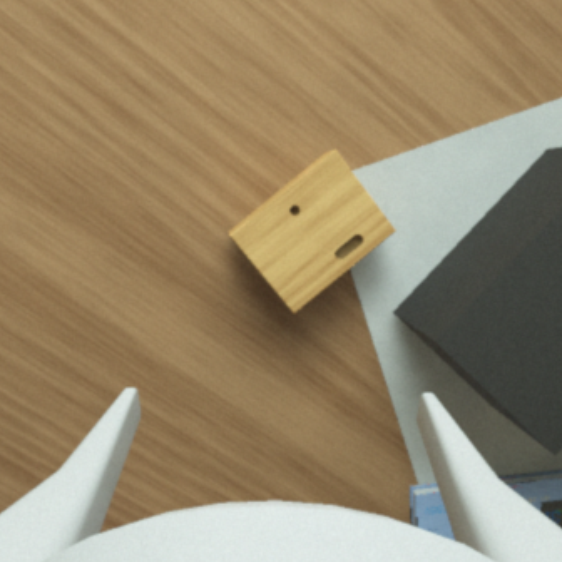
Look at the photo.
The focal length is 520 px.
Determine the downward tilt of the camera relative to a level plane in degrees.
78
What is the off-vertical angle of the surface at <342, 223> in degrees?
90
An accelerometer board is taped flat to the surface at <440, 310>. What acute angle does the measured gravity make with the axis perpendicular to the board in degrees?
90
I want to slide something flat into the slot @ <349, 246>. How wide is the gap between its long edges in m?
0.006
